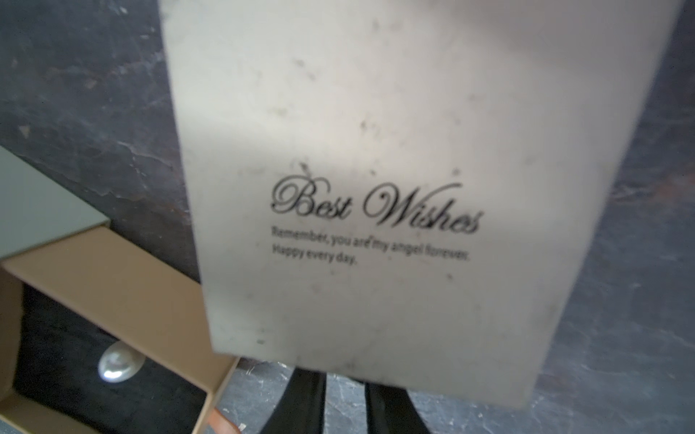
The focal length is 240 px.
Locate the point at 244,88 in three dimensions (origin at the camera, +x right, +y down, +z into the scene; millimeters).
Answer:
(-18, -21, 44)

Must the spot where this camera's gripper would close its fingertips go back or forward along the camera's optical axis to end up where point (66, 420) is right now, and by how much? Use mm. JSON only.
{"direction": "forward", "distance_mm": 18}

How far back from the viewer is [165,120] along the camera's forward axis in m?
0.088

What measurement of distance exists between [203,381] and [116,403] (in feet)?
0.244

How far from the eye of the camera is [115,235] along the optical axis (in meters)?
0.102

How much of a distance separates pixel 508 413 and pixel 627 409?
1.57 inches

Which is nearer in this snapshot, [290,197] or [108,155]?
[290,197]

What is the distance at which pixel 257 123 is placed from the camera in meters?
0.046

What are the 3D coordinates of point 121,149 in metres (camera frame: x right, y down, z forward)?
(-0.086, -0.022, 0.095)

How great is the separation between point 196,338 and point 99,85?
0.303 ft

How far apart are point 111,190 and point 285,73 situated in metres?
0.106

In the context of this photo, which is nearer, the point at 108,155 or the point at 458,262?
the point at 458,262

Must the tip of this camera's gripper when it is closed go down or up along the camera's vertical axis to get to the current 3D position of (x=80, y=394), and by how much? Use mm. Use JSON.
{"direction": "down", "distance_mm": 27}

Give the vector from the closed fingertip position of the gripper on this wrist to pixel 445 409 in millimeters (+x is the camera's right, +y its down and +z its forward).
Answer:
(44, 30, 10)

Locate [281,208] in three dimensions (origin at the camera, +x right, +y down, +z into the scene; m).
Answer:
(-0.013, 0.000, 0.050)

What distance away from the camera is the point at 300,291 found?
56 millimetres

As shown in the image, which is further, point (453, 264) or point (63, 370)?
point (63, 370)

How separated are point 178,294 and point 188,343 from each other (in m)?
0.021

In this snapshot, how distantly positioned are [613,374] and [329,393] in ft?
0.362

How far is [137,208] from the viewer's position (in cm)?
10.2

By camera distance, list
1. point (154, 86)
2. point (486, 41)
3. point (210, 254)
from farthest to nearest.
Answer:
point (154, 86) > point (210, 254) > point (486, 41)

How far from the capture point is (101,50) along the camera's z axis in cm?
8.4

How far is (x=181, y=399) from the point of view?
10.2cm

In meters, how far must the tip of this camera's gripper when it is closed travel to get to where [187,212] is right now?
0.080

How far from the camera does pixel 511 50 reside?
0.036 meters

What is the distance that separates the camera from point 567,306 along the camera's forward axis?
83 mm

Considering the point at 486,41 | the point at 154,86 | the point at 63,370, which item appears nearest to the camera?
the point at 486,41
